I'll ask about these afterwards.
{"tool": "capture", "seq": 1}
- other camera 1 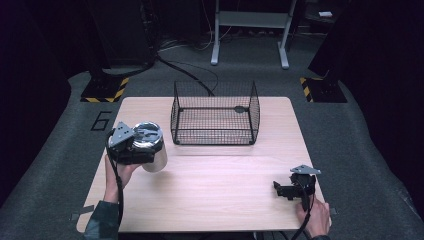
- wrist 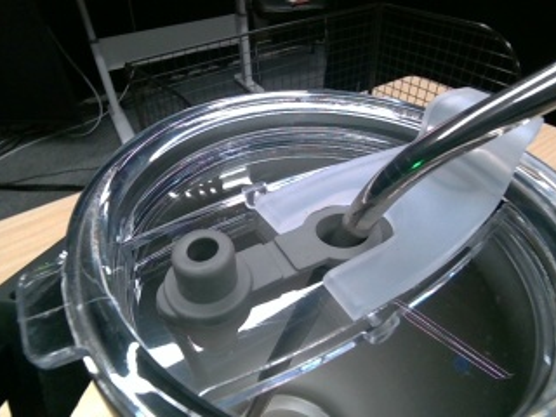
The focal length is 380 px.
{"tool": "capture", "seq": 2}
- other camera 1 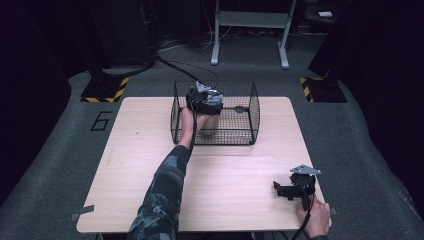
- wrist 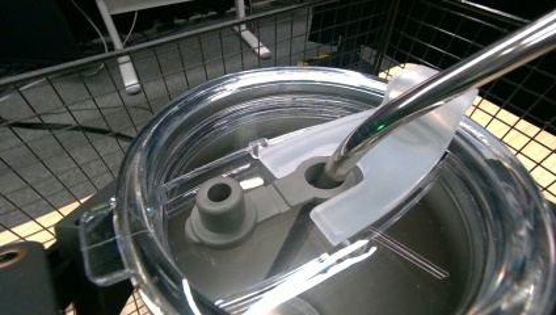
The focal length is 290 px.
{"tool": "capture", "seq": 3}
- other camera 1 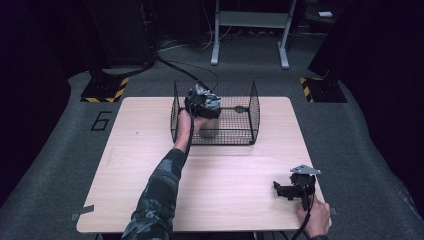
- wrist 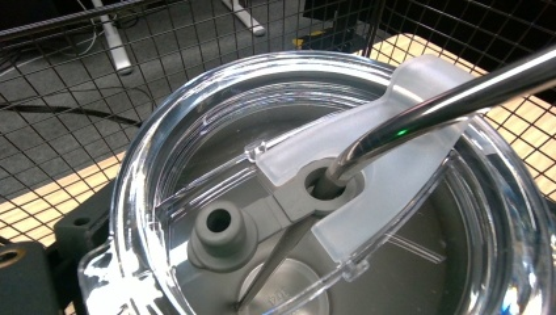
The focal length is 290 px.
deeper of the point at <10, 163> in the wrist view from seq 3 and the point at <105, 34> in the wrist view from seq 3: point at <105, 34> in the wrist view from seq 3
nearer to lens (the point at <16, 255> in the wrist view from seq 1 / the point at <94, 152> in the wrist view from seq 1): point at <16, 255> in the wrist view from seq 1
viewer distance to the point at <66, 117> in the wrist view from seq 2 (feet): 4
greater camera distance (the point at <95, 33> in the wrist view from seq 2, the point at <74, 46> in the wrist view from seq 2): point at <95, 33> in the wrist view from seq 2
